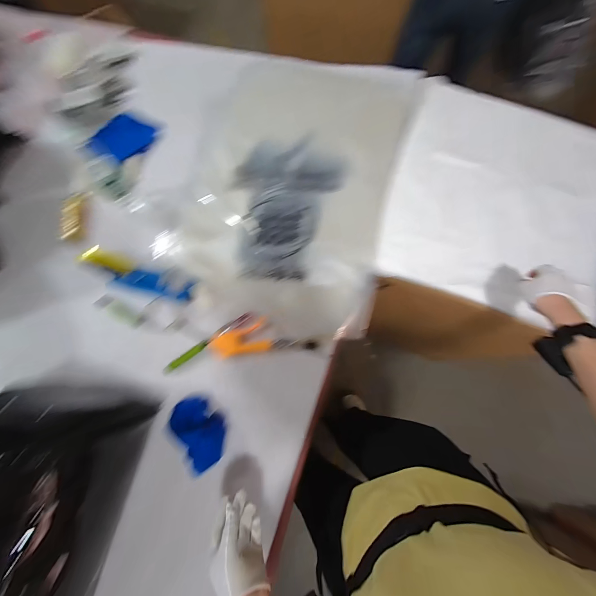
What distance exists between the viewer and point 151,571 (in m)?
0.541

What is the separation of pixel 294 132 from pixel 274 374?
0.705m

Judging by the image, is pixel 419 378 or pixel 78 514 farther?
pixel 419 378

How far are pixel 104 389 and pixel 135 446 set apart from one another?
6.19 inches

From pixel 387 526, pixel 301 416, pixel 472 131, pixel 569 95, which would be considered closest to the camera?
pixel 387 526

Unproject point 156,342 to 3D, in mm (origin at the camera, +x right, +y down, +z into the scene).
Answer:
(-339, 106, 629)

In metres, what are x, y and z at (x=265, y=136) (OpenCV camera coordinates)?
(-0.098, -0.483, 0.785)

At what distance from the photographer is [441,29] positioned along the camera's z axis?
953mm

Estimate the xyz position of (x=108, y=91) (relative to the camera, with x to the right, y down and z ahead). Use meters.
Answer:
(-0.608, -0.660, 0.840)

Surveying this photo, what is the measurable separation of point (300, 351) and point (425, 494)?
1.117 ft

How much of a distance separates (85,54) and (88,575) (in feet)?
4.654

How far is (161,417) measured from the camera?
1.990 ft

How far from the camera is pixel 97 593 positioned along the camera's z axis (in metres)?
0.507

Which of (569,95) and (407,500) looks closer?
(407,500)

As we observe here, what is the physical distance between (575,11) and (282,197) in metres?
1.243

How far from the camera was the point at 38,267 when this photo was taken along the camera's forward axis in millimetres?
696

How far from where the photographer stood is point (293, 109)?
789 millimetres

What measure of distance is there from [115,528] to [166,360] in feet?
1.105

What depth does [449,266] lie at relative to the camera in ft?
2.377

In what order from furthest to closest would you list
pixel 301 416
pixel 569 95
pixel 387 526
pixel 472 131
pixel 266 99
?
pixel 569 95, pixel 266 99, pixel 472 131, pixel 301 416, pixel 387 526

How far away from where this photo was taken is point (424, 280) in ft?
2.389

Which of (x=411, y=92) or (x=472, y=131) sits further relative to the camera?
(x=411, y=92)

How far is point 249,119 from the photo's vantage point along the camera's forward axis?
77.3 centimetres
